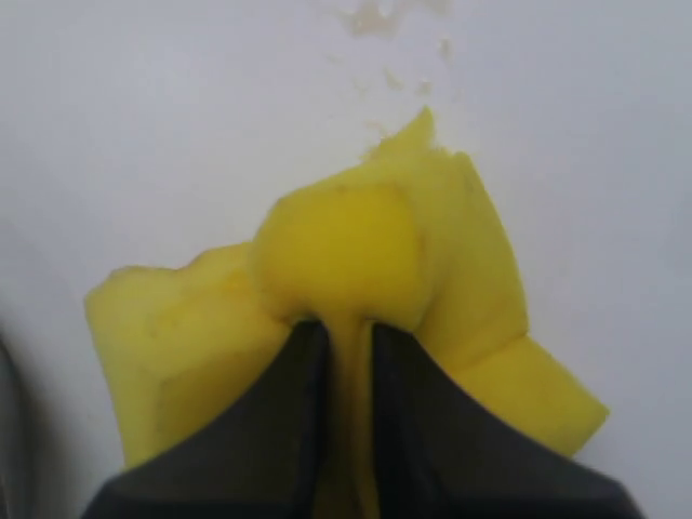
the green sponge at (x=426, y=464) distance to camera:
Not in view
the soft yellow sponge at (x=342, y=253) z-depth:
4.2 inches
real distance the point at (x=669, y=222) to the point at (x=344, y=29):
4.0 inches
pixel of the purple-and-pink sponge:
Not in frame
